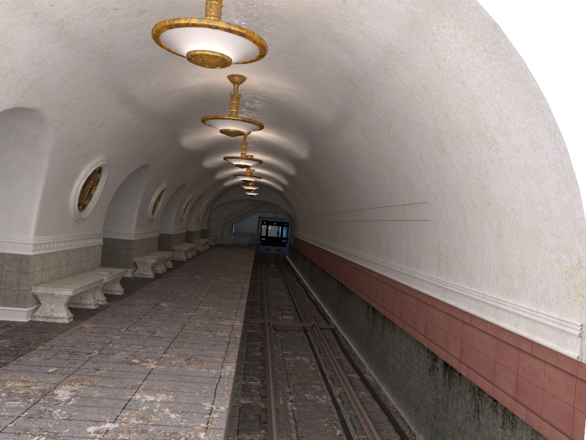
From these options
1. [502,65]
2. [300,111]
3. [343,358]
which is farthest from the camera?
[343,358]

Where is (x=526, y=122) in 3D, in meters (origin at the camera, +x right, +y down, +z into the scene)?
(1.73, -0.72, 3.77)

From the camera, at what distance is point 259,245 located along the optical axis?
35036 mm

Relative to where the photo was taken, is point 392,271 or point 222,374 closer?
point 222,374

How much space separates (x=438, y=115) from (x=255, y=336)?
8492mm

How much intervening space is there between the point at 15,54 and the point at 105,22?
3.10 ft

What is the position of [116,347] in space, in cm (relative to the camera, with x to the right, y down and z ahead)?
(-224, 162, 644)

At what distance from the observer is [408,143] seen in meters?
6.32

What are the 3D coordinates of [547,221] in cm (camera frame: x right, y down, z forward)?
(196, 1, 390)

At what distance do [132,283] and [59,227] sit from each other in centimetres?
401

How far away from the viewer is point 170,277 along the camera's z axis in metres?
13.9

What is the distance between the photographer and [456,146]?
200 inches

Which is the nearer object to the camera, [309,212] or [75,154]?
[75,154]

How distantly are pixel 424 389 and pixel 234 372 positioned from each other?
2711 millimetres

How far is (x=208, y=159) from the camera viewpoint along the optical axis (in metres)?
16.8

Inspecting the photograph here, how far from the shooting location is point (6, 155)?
23.3 feet

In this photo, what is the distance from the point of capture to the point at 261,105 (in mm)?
9850

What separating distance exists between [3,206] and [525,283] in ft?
22.8

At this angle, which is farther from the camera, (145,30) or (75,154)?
(75,154)

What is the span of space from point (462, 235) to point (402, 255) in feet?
8.15

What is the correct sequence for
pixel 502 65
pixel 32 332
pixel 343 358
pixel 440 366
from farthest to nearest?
pixel 343 358 → pixel 32 332 → pixel 440 366 → pixel 502 65

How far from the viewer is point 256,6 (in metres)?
5.35

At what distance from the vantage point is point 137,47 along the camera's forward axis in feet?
20.5
